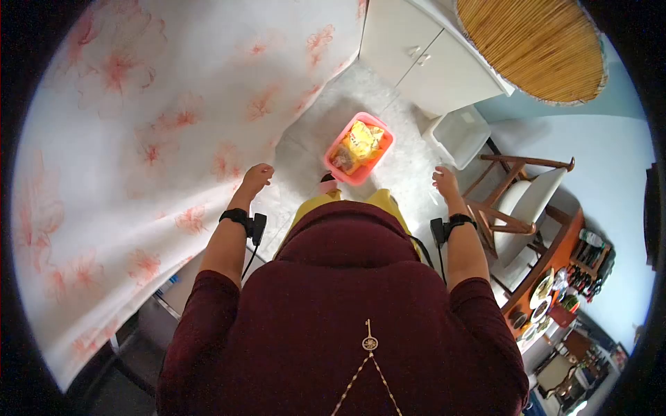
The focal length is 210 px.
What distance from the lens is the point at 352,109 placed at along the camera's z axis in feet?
3.840

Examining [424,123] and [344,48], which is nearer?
[344,48]

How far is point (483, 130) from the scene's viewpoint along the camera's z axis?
99.9 cm

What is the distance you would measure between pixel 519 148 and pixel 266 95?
4.602 ft

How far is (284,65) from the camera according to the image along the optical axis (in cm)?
52.5

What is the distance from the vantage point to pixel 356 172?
1.220 m

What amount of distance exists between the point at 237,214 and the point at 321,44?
0.664 m

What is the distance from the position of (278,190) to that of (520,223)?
1.333m

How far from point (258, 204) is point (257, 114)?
0.770m

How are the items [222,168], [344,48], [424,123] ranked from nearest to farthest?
[222,168] < [344,48] < [424,123]

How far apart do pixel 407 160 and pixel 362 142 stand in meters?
0.359

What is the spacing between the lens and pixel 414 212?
52.02 inches

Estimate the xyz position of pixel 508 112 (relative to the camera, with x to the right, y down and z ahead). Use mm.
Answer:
(933, -565, 760)

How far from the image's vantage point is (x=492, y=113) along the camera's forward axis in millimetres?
853

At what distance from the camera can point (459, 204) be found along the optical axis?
494 mm

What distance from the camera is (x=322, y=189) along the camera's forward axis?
132.5cm

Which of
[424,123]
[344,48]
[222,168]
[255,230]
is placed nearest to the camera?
[255,230]

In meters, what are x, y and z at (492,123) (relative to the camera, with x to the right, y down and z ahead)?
(0.919, -0.554, 0.917)

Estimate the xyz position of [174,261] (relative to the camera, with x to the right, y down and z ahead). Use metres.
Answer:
(-0.599, 0.167, 0.605)

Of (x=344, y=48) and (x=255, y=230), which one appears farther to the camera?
(x=344, y=48)

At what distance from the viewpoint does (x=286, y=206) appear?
53.32 inches

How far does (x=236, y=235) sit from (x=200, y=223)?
0.522 m
